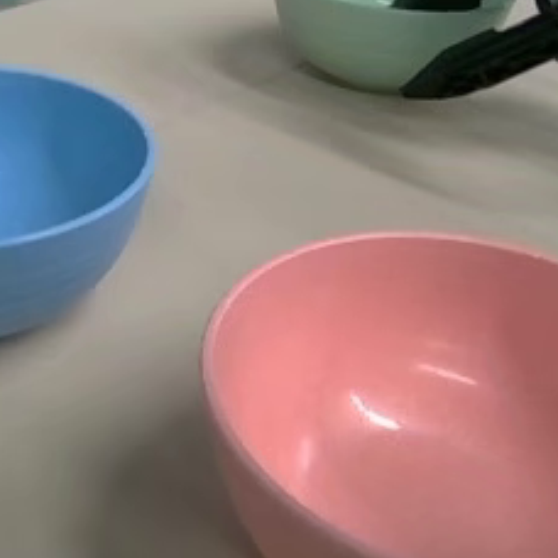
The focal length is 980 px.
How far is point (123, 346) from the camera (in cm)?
31.0
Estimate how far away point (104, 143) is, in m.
0.344
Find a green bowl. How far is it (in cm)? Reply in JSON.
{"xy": [395, 47], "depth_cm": 48.0}
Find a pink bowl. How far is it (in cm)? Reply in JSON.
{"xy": [439, 458], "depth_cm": 27.5}
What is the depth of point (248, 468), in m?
0.199
